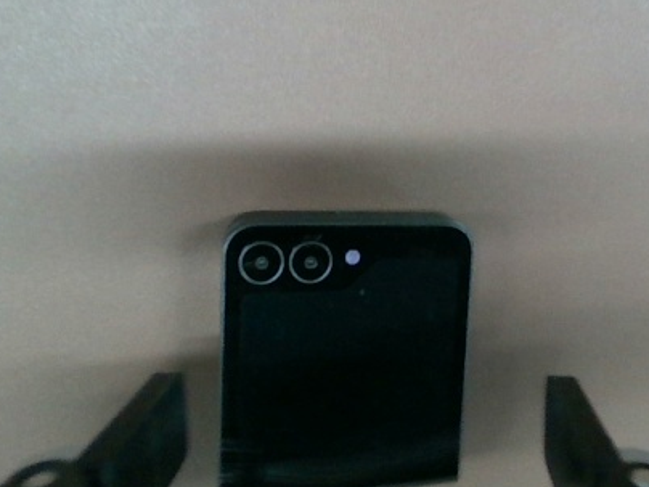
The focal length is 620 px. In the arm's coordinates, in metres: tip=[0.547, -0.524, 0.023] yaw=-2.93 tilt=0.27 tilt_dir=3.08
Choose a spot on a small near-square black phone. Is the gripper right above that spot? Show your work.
Small near-square black phone: at (344, 365)
Spot straight below the gripper: (359, 374)
Offset right in the image ≈ -0.004 m
Offset up in the image ≈ 0.003 m
Image right, in the arm's axes = (cos(yaw), sin(yaw)) = (cos(-2.93), sin(-2.93)) = (-0.978, -0.210)
Image up, in the arm's axes = (-sin(yaw), cos(yaw)) = (0.210, -0.978)
Move = offset right × image right + offset up × image up = -0.004 × (-0.978, -0.210) + 0.003 × (0.210, -0.978) = (0.005, -0.002) m
Target = tip + move = (0.547, -0.524) + (0.005, -0.002) = (0.552, -0.526) m
Length of the move = √(0.005² + (-0.002)²) = 0.005 m
Lined up (within 0.02 m)? 0.005 < 0.02, so yes
